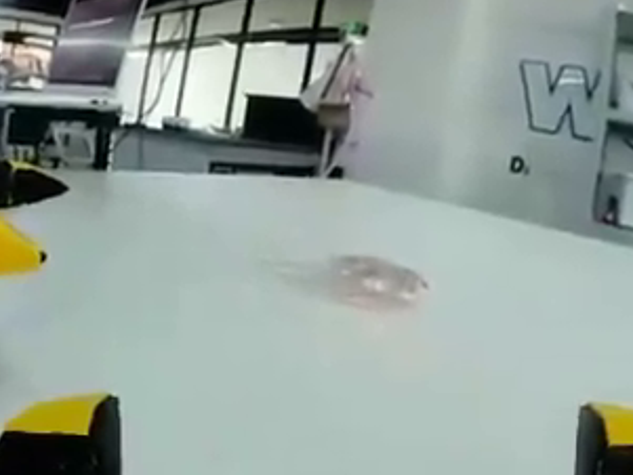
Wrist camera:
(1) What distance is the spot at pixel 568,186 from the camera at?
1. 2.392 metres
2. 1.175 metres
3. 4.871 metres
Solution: 1.
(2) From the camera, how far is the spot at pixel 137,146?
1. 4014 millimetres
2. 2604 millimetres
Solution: 2.
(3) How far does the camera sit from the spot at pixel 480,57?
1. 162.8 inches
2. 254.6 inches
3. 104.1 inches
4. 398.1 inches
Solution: 3.
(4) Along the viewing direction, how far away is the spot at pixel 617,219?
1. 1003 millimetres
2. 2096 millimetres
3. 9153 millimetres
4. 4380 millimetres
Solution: 2.
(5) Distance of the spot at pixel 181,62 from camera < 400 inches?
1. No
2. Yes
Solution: 2.
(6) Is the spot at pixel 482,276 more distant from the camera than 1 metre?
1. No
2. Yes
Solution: 1.
